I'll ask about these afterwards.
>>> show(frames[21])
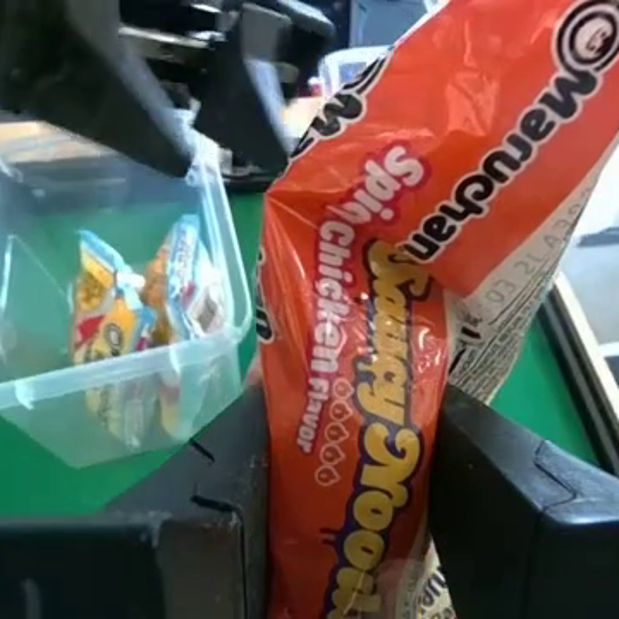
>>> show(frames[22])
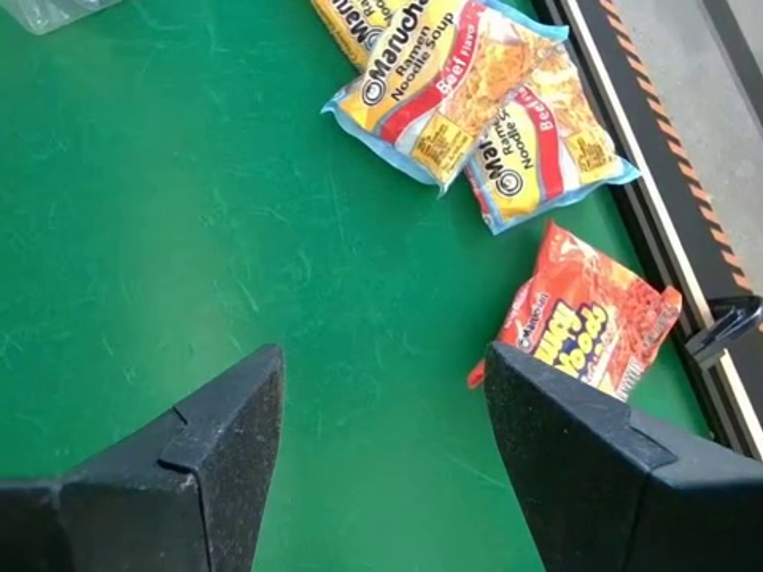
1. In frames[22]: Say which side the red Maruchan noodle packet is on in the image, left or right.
right
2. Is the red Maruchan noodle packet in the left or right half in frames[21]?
right
